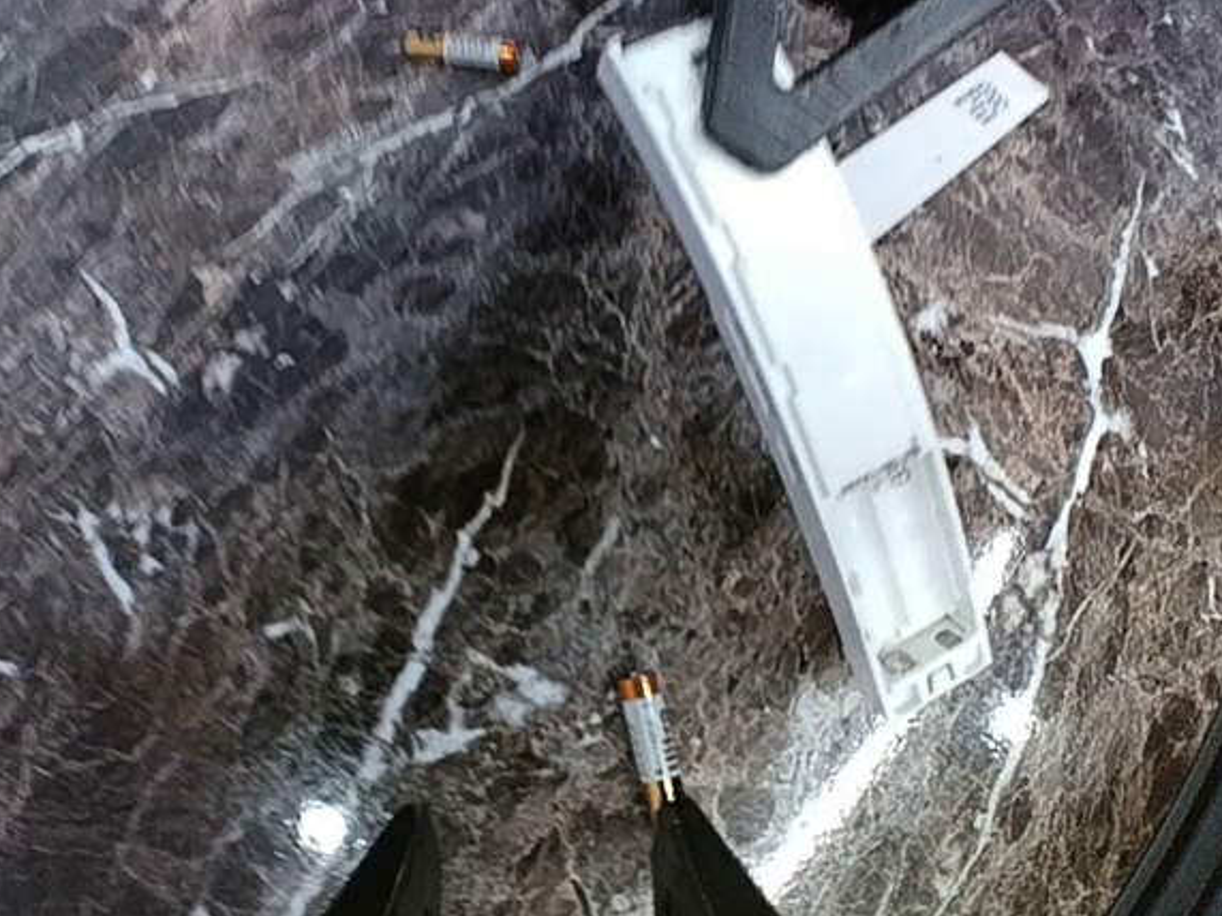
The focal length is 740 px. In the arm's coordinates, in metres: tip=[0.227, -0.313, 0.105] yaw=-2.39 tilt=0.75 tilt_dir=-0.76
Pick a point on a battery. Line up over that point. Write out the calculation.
Battery: at (454, 50)
Spot straight below the gripper: (564, 764)
Offset right in the image ≈ -0.033 m
Offset up in the image ≈ 0.236 m
Image right, in the arm's axes = (cos(yaw), sin(yaw)) = (cos(-2.39), sin(-2.39)) = (-0.731, -0.683)
Image up, in the arm's axes = (-sin(yaw), cos(yaw)) = (0.683, -0.731)
Move = offset right · image right + offset up · image up = -0.033 · (-0.731, -0.683) + 0.236 · (0.683, -0.731) = (0.185, -0.150) m
Target = tip + move = (0.227, -0.313) + (0.185, -0.150) = (0.412, -0.463) m
Distance to move = √(0.185² + (-0.150)²) = 0.238 m
Lined up before the move (within 0.02 m)? 0.238 ≥ 0.02, so no
